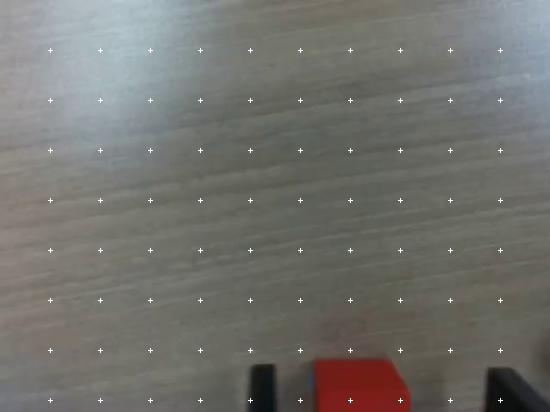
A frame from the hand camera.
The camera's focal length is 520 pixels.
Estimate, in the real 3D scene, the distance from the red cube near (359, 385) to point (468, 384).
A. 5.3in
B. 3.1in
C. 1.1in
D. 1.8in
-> D
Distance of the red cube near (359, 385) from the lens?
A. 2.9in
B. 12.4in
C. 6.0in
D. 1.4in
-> C
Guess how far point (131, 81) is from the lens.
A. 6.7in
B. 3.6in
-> A
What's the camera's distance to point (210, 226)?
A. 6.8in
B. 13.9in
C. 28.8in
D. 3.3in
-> A
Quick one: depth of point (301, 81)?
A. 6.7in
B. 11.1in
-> A
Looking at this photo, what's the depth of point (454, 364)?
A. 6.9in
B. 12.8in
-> A
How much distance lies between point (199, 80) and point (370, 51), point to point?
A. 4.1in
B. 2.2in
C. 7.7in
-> B
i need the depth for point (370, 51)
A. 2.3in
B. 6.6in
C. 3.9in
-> B
